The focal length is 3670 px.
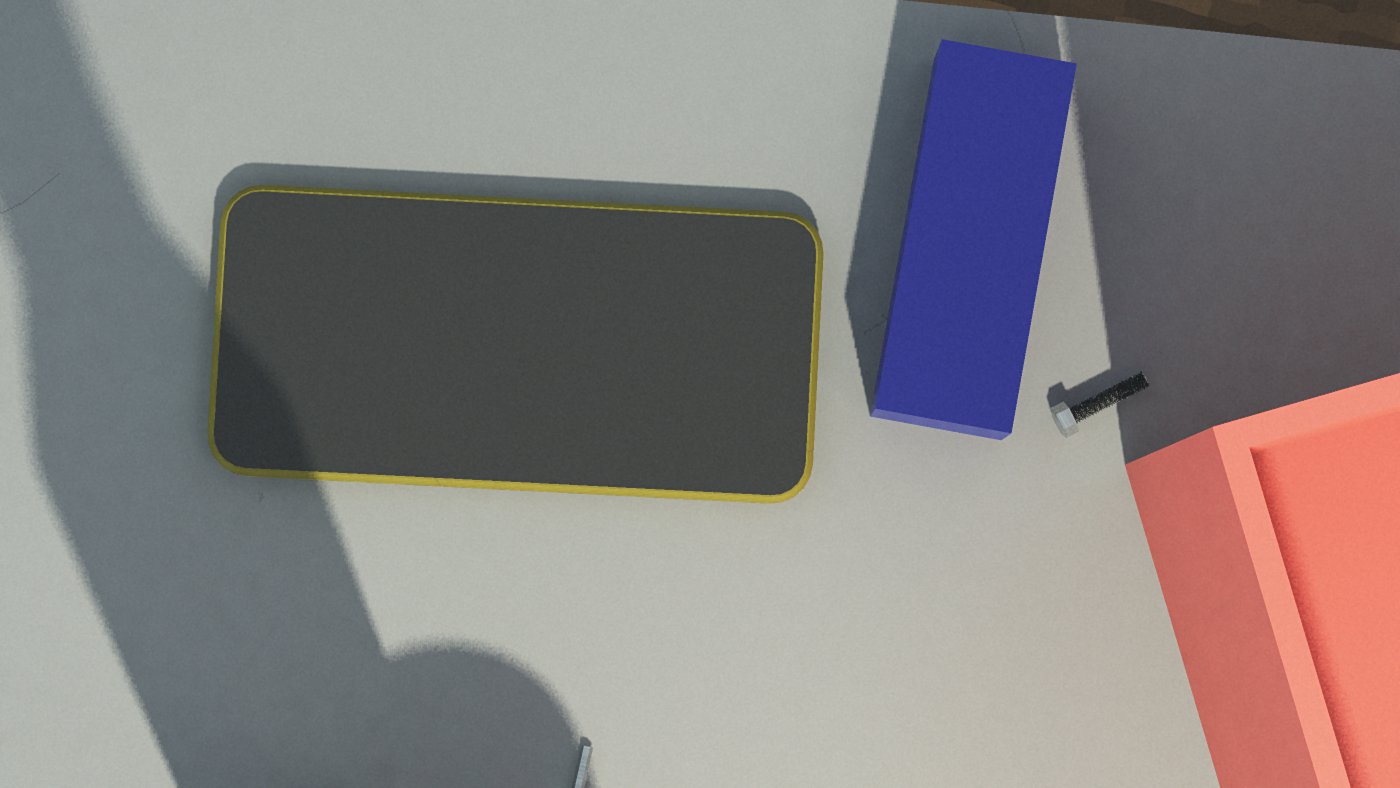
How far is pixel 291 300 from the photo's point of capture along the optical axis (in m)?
0.976

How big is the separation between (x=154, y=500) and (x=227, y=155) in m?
0.095

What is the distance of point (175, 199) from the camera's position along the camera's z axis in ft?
3.236

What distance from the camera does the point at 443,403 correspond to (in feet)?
3.196

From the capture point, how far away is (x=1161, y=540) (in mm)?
951

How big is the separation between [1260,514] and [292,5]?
0.323 meters

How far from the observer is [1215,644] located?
0.906 metres

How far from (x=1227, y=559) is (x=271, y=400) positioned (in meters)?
0.271

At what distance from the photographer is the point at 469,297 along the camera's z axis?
0.976 metres

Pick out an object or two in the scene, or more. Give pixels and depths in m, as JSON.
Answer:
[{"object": "phone", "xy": [516, 344], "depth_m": 0.975}]

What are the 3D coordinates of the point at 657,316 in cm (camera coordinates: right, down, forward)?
(-1.1, -2.1, 97.6)

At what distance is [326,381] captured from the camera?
38.37 inches

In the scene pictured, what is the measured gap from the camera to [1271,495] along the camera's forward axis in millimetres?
978

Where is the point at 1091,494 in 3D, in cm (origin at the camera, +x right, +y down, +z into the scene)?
(10.5, 2.7, 98.1)

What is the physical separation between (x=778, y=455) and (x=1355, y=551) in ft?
0.511
